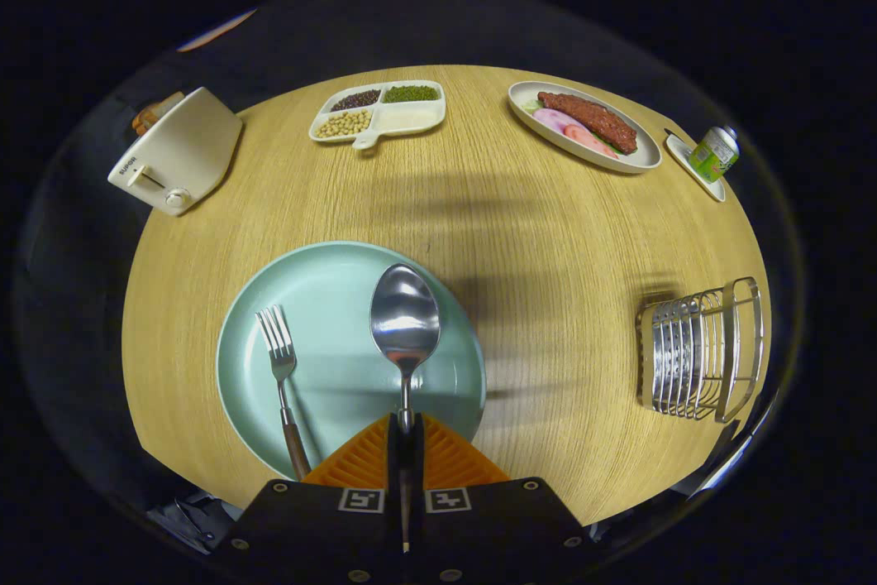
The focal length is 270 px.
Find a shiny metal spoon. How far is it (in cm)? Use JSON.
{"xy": [405, 313], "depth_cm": 14.9}
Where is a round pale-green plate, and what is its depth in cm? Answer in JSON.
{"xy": [343, 383], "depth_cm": 19.3}
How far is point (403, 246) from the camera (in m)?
0.213
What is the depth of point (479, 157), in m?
0.219
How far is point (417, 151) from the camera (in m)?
0.232
